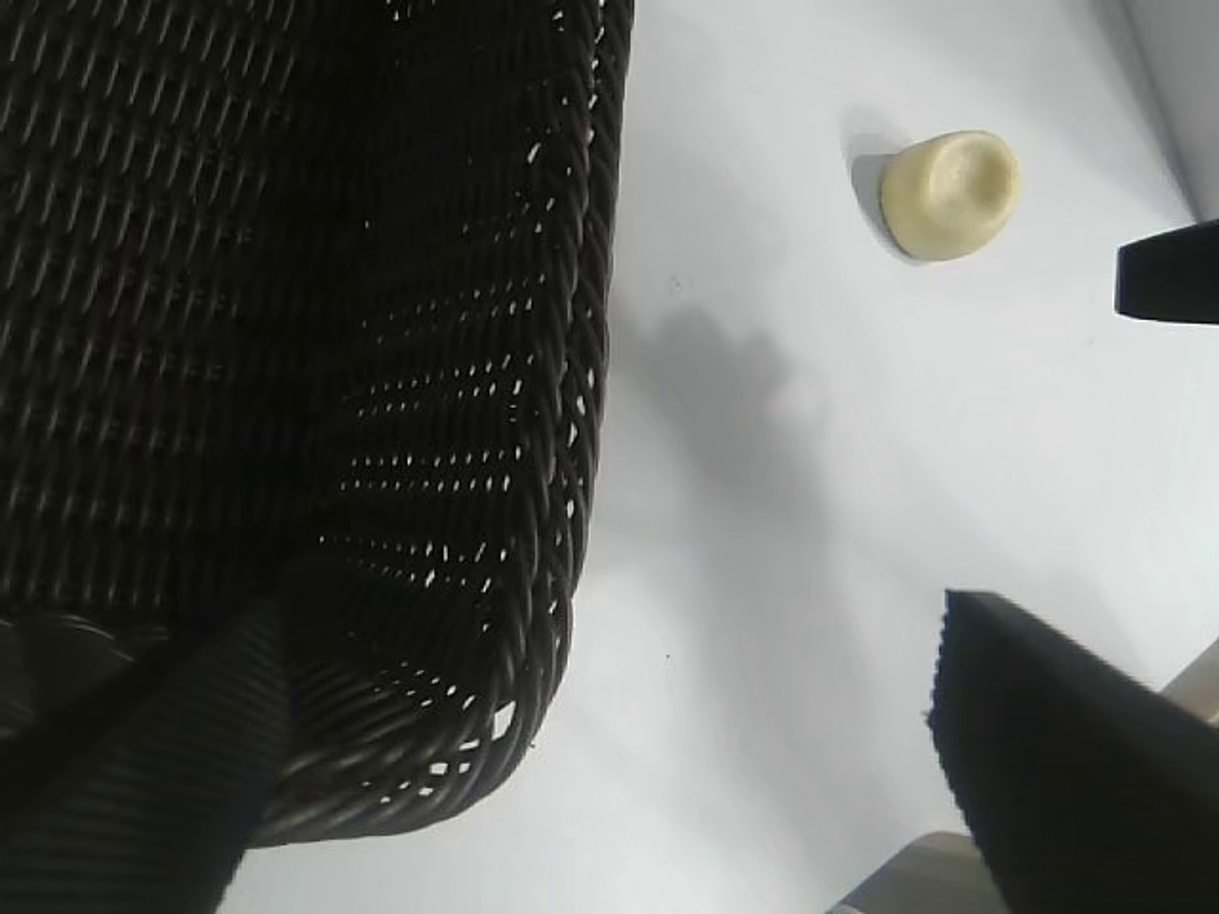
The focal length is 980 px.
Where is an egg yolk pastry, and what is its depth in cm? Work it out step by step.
Location: (953, 195)
Edges: (885, 218), (1018, 174)
Span in the image = sqrt((1018 - 885)^2 + (218 - 174)^2) = 140 px
Actual span: about 5.6 cm
Distance from the camera = focal length * actual span / span in the image = 980 * 5.6 / 140 = 39.2 cm
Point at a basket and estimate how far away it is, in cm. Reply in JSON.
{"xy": [570, 286], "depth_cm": 24.1}
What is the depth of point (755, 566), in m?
0.393
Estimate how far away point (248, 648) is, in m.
0.104
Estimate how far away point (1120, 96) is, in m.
0.520
